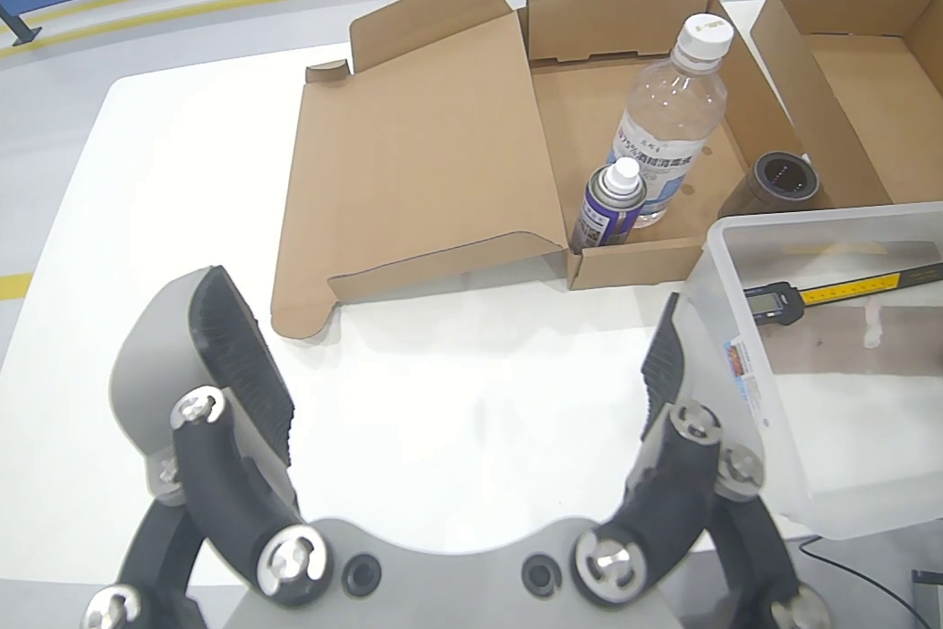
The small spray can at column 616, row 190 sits 0.303m from the camera.
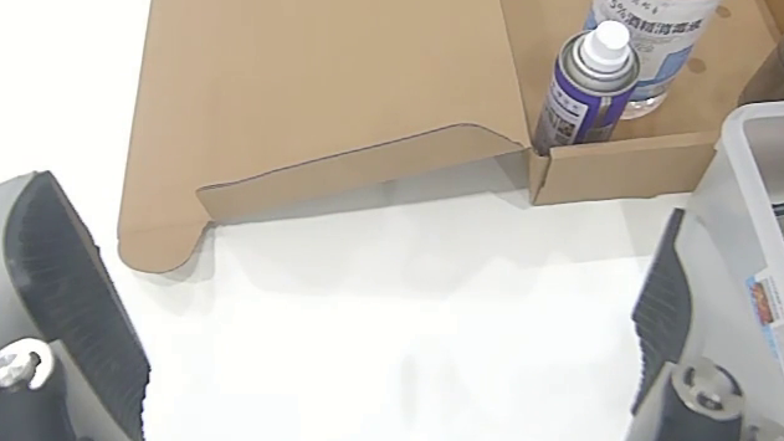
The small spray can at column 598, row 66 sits 0.303m from the camera.
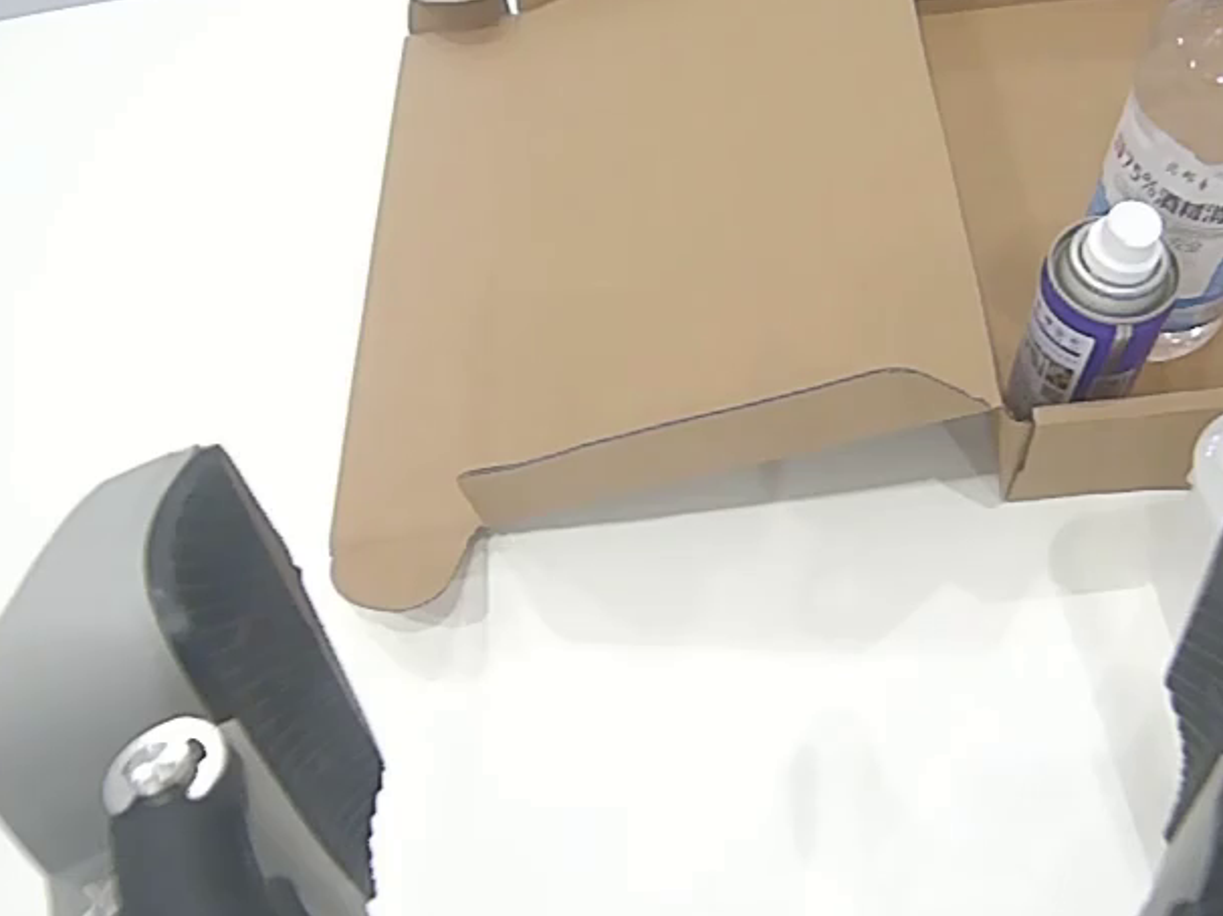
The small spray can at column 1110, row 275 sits 0.303m from the camera.
